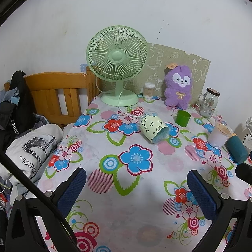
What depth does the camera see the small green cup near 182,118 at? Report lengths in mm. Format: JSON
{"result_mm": 411}
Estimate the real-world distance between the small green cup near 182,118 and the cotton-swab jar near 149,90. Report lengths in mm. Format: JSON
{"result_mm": 246}
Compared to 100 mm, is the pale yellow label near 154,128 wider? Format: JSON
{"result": false}
